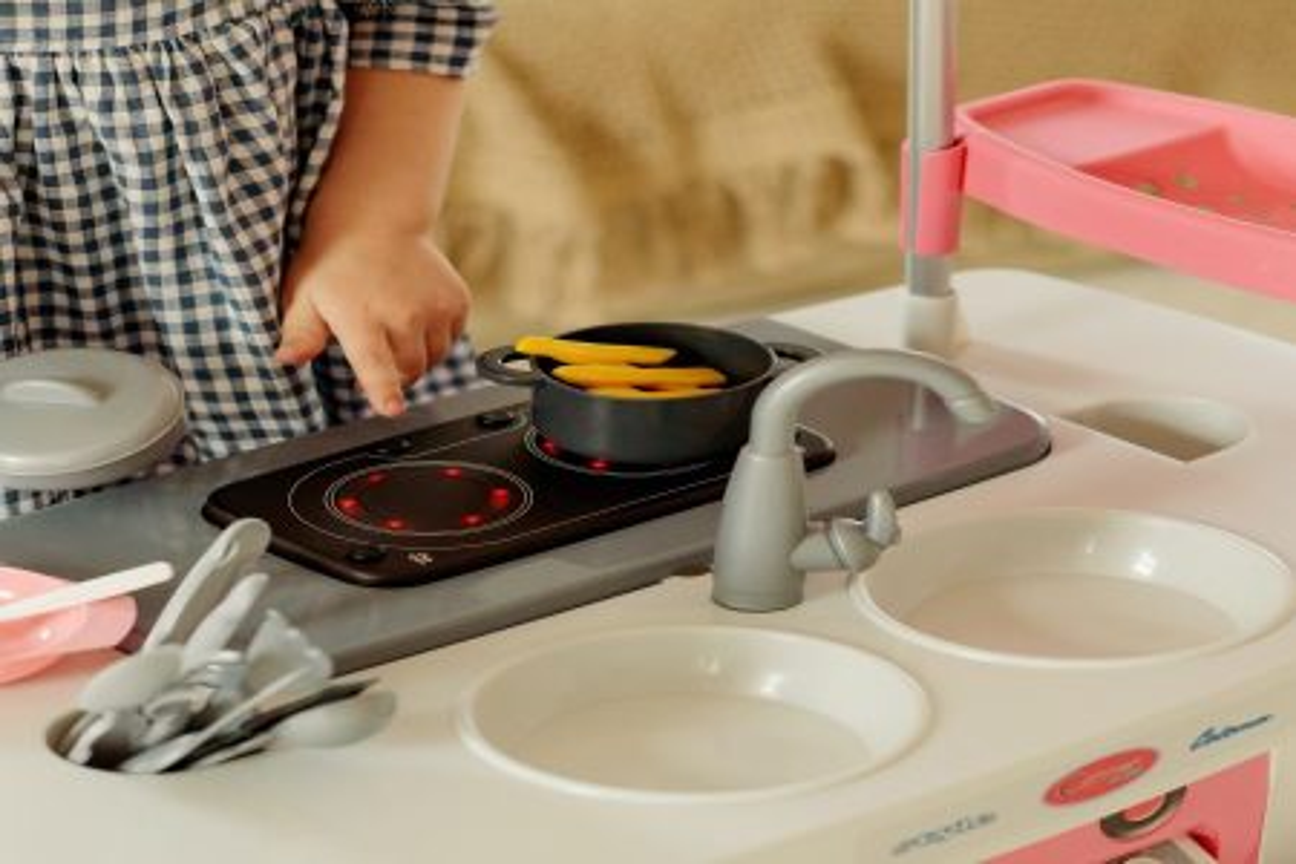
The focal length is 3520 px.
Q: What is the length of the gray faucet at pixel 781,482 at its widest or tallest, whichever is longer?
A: That's around 0.11 m.
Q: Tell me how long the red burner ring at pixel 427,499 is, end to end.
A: Probably 0.08 m.
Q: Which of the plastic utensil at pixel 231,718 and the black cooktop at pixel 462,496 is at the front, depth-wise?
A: The plastic utensil is closest.
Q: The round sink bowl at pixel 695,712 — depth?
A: I'd estimate 1.24 m.
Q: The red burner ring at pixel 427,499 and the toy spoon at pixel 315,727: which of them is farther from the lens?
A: Farther: the red burner ring
